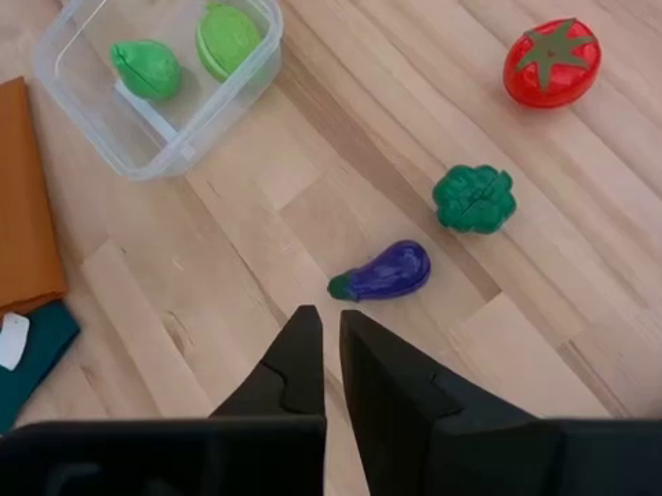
Which appears later when sweeping across the photo from left to right, the purple eggplant or the red tomato at <552, 62>?
the red tomato
A caption banner slides in from one edge of the photo. From which edge, top or bottom, must it come to cover the red tomato at <552, 62> before the purple eggplant?
top
Poking the dark green broccoli so it moves away from the image's vertical centre line: left or right side?
left
Scanning the photo from right to left, which object comes up first: the red tomato at <552, 62> or the purple eggplant?
the red tomato
To keep a napkin apart from the dark green broccoli, which side of the photo, left or right, should it be placed on?
left
